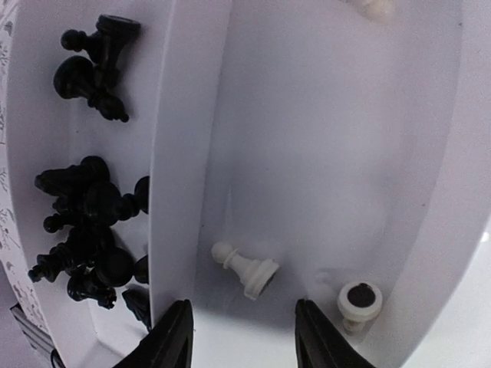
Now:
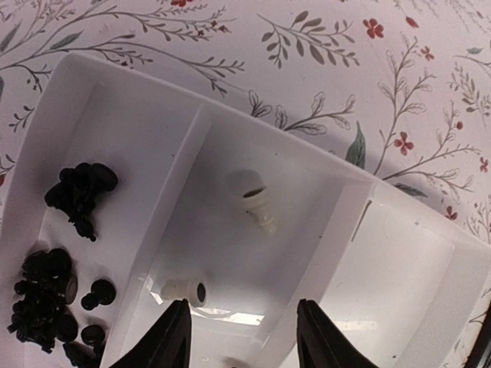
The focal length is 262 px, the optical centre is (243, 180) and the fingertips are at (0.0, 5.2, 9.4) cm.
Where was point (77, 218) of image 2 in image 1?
[98, 95]
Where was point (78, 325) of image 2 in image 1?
[130, 257]
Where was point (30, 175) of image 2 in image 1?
[30, 66]
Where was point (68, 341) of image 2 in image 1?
[123, 285]
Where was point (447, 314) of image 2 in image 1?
out of view
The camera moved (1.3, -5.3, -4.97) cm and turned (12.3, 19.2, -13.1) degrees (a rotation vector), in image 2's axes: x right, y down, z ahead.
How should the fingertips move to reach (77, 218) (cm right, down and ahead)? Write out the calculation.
Match in image 1: (98, 95)
Lens distortion: too large to triangulate
Estimated depth ≈ 12.3 cm
Right of the camera ≈ -9.1 cm
Down from the camera ≈ 2.1 cm
Offset = (right, down, depth) − fingertips = (-9.1, 2.1, 12.3) − (0.0, 5.2, 9.4) = (-9.1, -3.1, 2.9) cm
Between the fingers? no
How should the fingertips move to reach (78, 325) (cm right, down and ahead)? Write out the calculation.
Match in image 1: (130, 257)
Lens distortion: too large to triangulate
Estimated depth ≈ 13.0 cm
Right of the camera ≈ -10.8 cm
Down from the camera ≈ 9.5 cm
Offset = (right, down, depth) − fingertips = (-10.8, 9.5, 13.0) − (0.0, 5.2, 9.4) = (-10.8, 4.3, 3.6) cm
Between the fingers? no
